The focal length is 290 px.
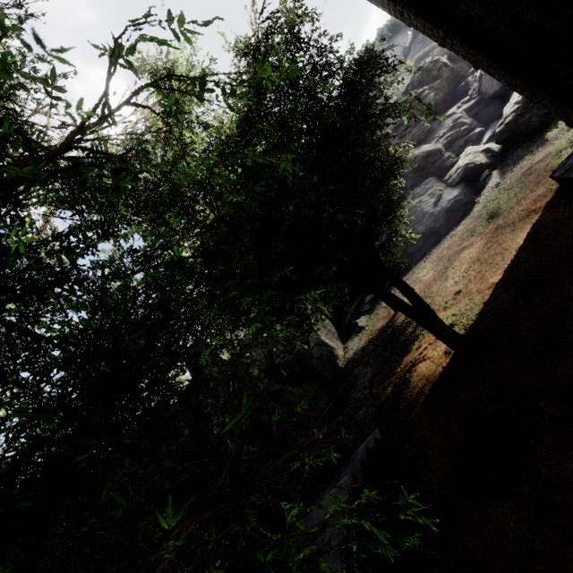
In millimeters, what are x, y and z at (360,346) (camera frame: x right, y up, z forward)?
(4608, -3715, 17875)

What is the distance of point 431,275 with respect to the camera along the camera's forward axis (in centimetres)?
1579

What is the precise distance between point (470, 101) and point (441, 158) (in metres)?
5.46

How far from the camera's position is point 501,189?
15570 millimetres

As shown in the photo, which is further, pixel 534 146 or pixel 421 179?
pixel 421 179

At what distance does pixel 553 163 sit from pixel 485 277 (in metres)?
6.01

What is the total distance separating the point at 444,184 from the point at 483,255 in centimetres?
1050

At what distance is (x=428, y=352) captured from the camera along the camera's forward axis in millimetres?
10492

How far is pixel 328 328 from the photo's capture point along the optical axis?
2250cm

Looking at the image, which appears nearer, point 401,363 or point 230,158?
point 230,158

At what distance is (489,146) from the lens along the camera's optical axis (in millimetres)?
18312

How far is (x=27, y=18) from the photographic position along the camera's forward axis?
2.29 metres

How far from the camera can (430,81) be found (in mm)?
24391

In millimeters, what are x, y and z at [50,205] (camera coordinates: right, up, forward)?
(-2633, 904, 3197)

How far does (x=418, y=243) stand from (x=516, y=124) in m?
8.21

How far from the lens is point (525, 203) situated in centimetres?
1187

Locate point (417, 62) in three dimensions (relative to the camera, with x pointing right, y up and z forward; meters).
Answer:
(19.27, 32.95, 42.09)

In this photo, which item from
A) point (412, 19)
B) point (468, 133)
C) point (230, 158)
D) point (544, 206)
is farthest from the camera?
point (468, 133)

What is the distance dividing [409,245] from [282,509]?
18092mm

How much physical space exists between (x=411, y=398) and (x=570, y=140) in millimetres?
13069

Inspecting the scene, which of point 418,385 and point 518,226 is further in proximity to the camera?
point 518,226

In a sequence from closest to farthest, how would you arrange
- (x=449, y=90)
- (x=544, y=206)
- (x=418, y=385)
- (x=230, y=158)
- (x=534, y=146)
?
(x=230, y=158)
(x=418, y=385)
(x=544, y=206)
(x=534, y=146)
(x=449, y=90)

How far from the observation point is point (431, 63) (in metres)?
24.1
